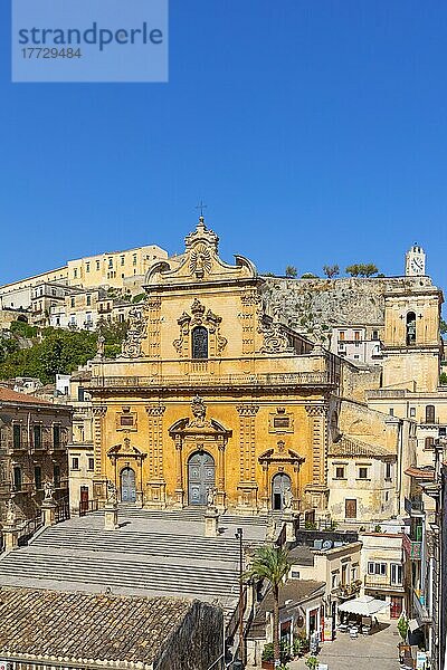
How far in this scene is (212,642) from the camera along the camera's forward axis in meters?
17.7

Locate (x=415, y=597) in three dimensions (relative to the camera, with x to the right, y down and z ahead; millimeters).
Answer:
(6789, 9323, 27422)

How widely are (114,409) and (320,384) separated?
11.8 m

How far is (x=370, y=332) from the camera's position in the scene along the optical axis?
254 ft

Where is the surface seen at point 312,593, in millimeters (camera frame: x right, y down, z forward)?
(3402, 9906, 29641)

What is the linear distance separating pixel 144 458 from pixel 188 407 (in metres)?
3.74

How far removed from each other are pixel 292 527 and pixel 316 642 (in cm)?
670

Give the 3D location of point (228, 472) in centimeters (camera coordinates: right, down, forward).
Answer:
(26, 715, 4012)

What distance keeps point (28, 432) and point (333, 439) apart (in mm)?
19111

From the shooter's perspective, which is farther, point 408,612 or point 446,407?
point 446,407

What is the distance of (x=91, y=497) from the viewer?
44.9m

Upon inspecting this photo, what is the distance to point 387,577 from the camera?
108 feet

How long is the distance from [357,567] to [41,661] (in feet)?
66.5

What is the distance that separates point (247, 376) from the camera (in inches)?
1567

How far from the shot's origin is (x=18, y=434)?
4628 centimetres

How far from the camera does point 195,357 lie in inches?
1626

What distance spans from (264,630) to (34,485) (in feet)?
81.6

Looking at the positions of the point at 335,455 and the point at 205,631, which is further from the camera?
the point at 335,455

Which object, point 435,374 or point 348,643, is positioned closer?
point 348,643

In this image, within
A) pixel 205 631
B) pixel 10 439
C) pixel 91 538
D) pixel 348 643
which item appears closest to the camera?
pixel 205 631

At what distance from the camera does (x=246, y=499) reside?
130 feet

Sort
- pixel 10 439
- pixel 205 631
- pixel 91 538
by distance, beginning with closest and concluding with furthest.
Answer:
pixel 205 631
pixel 91 538
pixel 10 439

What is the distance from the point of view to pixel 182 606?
1678 cm
